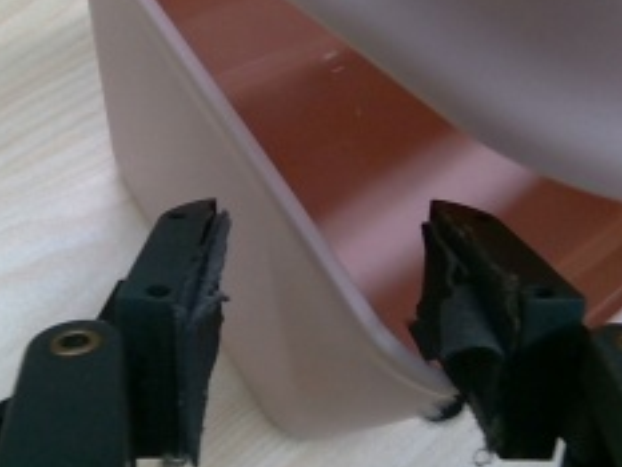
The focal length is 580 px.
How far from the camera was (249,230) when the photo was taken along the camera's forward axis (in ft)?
0.422

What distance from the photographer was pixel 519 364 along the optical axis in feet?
0.255

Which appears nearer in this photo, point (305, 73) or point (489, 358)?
point (489, 358)

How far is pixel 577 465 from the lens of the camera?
0.243 feet

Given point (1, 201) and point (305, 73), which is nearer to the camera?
point (1, 201)

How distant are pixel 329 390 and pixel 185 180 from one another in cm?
7.2

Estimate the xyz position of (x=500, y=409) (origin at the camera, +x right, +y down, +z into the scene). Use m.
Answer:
(0.025, 0.024, 0.080)

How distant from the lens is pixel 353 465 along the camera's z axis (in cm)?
20.8

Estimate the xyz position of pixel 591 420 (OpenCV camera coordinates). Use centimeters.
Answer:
(3.3, 2.2, 7.1)

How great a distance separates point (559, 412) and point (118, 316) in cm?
5.9

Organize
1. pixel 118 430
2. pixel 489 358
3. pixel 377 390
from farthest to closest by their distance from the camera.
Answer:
pixel 377 390 > pixel 489 358 > pixel 118 430

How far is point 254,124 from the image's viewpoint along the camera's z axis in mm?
254

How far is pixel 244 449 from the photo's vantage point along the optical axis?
20.1cm

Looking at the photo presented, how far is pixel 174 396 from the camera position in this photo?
0.245ft

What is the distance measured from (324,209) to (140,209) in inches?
2.98

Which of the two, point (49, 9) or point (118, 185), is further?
point (49, 9)

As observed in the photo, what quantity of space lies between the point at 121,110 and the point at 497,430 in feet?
0.511

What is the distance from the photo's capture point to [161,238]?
0.293 ft

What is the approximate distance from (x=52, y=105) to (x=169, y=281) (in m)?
0.197

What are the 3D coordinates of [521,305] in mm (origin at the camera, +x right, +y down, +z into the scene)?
(27, 9, 77)

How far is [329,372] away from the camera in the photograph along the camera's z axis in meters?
0.124

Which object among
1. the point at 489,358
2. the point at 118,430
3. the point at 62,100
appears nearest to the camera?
the point at 118,430

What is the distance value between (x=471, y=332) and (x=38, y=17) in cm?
25.6
